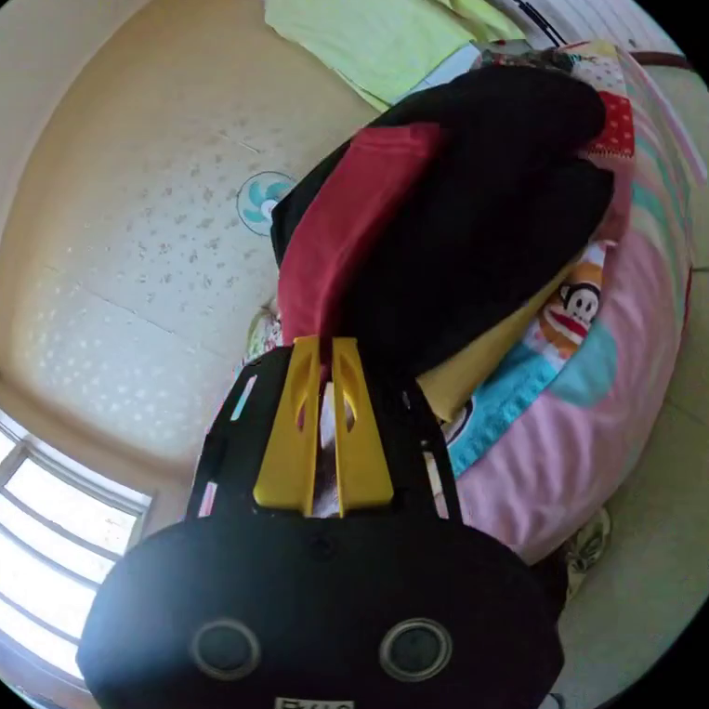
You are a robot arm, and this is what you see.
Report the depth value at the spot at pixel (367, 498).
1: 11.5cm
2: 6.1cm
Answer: 2
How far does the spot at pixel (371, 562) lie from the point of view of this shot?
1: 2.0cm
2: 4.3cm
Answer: 2
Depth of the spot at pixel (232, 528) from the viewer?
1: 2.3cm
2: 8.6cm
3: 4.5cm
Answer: 3
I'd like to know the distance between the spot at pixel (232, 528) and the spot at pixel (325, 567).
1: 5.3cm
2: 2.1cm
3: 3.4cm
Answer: 2
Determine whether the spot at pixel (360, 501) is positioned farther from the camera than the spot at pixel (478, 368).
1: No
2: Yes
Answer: 1
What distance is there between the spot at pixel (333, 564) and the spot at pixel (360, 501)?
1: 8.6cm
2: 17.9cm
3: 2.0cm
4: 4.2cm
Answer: 3
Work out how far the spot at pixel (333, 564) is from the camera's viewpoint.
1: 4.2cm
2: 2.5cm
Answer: 1
